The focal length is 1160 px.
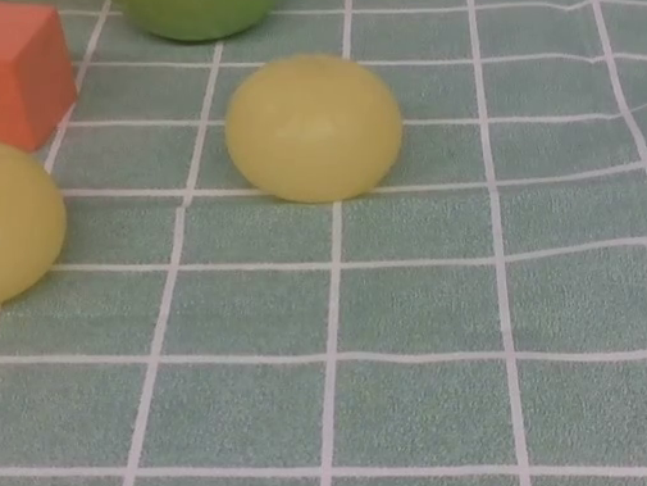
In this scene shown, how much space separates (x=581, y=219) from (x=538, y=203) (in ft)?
0.046

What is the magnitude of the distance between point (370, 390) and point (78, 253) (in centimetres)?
10.9

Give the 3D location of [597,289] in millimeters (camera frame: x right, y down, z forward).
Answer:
(70, 12, 294)

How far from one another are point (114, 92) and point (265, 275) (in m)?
0.127

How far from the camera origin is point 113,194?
1.181 ft

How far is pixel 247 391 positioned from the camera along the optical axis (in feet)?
0.917

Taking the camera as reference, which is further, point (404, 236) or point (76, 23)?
point (76, 23)

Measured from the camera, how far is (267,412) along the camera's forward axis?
0.273m

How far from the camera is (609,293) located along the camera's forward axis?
29.2cm

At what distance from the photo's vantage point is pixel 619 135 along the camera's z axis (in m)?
0.351

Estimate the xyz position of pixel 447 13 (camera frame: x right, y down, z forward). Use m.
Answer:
(0.045, -0.083, 0.430)

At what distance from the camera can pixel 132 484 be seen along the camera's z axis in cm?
26.0

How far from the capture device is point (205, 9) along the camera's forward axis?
17.19 inches

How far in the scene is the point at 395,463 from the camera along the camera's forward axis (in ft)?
0.836

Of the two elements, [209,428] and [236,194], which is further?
[236,194]

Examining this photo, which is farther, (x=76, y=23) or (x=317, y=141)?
(x=76, y=23)

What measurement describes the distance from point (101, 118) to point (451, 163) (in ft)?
0.410

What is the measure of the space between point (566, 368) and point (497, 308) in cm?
2.8

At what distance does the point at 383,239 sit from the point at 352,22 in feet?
0.447

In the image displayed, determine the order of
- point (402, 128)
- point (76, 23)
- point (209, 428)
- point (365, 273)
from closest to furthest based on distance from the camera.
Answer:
1. point (209, 428)
2. point (365, 273)
3. point (402, 128)
4. point (76, 23)

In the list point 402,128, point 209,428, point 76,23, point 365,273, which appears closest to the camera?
point 209,428

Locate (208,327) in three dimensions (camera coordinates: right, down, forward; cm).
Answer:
(-3.0, 2.2, 30.2)

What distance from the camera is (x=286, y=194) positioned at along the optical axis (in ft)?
1.143
